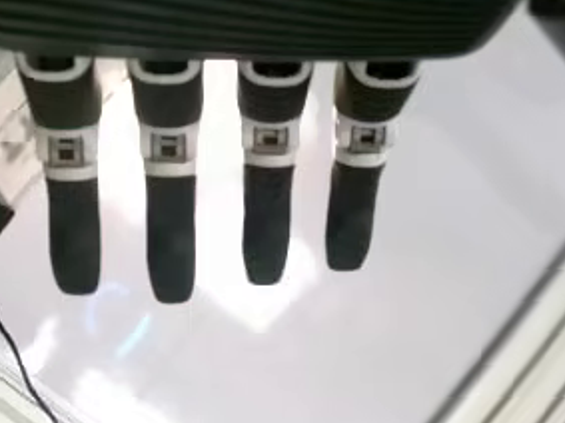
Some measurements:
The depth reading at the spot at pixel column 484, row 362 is 71.9 cm.
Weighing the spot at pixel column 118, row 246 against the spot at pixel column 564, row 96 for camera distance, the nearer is the spot at pixel column 118, row 246.
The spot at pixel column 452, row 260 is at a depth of 71.5 cm.
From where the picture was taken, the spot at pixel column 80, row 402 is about 63.6 cm away.
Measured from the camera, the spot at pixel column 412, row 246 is 70.5 cm away.
